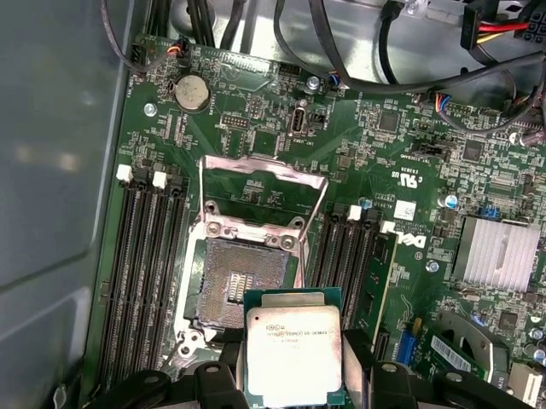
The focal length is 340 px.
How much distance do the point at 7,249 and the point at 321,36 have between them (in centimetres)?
16.1

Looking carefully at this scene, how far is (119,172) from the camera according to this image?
0.619 feet

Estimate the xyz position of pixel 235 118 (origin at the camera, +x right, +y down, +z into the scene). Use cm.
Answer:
(-2.3, -5.6, 20.6)

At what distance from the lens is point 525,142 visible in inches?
8.45

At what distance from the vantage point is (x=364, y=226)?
0.205 metres

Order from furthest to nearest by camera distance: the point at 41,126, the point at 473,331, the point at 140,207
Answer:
the point at 140,207 → the point at 473,331 → the point at 41,126

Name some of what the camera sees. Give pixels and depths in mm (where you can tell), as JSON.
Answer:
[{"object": "cpu cover", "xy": [261, 164]}, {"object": "finned heat sink", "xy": [498, 249], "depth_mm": 208}, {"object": "green motherboard", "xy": [401, 146], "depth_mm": 213}]

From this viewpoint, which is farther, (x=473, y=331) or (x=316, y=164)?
(x=316, y=164)

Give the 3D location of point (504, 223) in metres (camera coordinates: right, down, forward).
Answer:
(0.149, 0.009, 0.214)

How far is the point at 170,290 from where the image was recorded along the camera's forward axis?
213 millimetres

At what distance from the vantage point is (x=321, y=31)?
0.153 metres

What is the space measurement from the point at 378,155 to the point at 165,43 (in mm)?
147

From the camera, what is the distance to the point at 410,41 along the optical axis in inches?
8.66

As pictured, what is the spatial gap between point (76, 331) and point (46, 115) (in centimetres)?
13.8

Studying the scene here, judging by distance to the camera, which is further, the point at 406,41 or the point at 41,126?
the point at 406,41

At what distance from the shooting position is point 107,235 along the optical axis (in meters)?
0.207

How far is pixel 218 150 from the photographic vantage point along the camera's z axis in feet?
0.682
